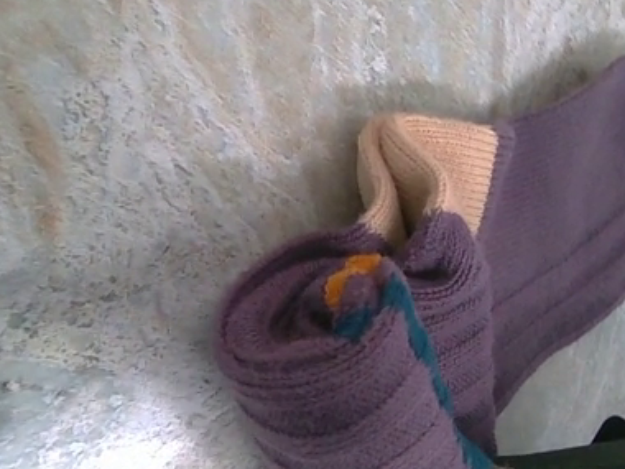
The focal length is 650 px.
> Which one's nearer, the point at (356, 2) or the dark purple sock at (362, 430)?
The dark purple sock at (362, 430)
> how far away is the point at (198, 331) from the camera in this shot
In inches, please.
5.2 inches
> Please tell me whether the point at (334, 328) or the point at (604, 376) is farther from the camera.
The point at (604, 376)
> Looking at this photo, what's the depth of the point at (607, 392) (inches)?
10.4 inches
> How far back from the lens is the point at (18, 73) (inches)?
4.2 inches
